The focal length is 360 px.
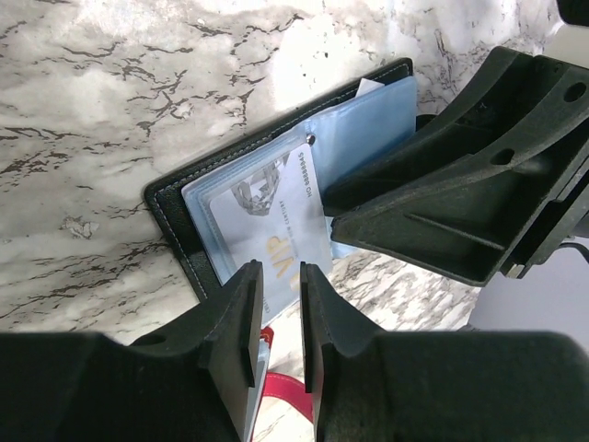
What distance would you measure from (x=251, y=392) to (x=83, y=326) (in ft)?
0.36

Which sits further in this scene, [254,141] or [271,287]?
[271,287]

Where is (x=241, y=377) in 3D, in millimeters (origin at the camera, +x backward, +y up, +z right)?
(-104, -44, -16)

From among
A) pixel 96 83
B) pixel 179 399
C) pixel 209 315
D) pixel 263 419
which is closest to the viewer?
pixel 179 399

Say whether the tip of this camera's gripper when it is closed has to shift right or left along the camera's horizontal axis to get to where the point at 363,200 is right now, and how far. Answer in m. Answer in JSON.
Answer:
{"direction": "right", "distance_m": 0.043}

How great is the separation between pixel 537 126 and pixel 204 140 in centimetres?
13.5

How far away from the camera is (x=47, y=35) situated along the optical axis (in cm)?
10.0

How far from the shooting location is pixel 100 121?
0.384ft

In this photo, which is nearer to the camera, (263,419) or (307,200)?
(307,200)

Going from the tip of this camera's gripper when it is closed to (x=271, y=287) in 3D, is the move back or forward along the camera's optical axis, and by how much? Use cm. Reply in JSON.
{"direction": "forward", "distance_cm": 4.2}

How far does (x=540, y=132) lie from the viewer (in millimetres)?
143

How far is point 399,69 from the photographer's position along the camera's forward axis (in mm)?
196

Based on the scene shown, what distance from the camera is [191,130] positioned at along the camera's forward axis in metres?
0.14

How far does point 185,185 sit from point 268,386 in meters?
0.16

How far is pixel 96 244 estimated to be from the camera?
0.13m

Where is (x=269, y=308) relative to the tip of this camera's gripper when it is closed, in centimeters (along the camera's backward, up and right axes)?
(-4.8, -2.7, -0.9)

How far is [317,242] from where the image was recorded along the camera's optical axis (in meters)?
0.20

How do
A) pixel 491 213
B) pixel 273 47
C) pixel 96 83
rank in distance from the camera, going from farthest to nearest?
pixel 491 213
pixel 273 47
pixel 96 83

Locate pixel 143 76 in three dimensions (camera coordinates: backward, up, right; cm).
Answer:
(-12.0, 5.0, -5.2)

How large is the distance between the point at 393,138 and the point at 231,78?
0.10m

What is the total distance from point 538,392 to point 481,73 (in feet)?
0.65

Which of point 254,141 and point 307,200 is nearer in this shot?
point 254,141

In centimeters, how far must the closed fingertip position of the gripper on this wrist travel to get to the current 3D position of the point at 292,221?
3.6

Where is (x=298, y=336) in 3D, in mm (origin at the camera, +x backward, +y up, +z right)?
(-250, -77, 1)

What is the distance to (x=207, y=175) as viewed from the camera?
143 mm

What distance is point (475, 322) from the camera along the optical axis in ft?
1.88

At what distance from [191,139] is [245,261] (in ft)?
0.20
